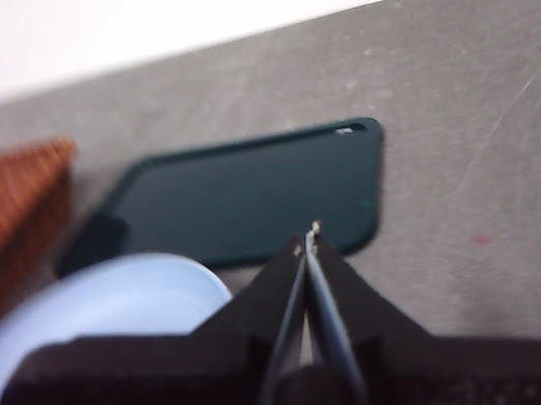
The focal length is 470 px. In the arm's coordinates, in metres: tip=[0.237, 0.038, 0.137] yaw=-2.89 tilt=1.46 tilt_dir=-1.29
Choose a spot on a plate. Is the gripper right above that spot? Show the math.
Plate: at (102, 322)
Where the gripper would land: below the picture
Error right in the picture ≈ -0.177 m
Error up in the picture ≈ 0.132 m
Picture right, in the arm's axes = (cos(yaw), sin(yaw)) = (cos(-2.89), sin(-2.89)) = (-0.969, -0.249)
Picture up, in the arm's axes = (-sin(yaw), cos(yaw)) = (0.249, -0.969)
Move = error right * picture right + error up * picture up = -0.177 * (-0.969, -0.249) + 0.132 * (0.249, -0.969) = (0.204, -0.084) m
Goal = tip + move = (0.237, 0.038) + (0.204, -0.084) = (0.441, -0.046) m
Length of the move = sqrt(0.204^2 + (-0.084)^2) = 0.221 m
Lined up (within 0.02 m)? 0.221 >= 0.02, so no
